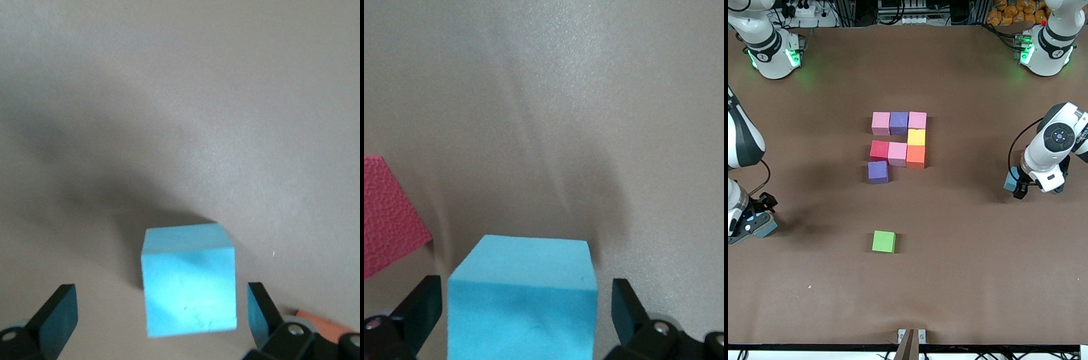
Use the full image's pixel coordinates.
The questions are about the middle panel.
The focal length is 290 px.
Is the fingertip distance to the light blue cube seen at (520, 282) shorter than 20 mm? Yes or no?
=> No
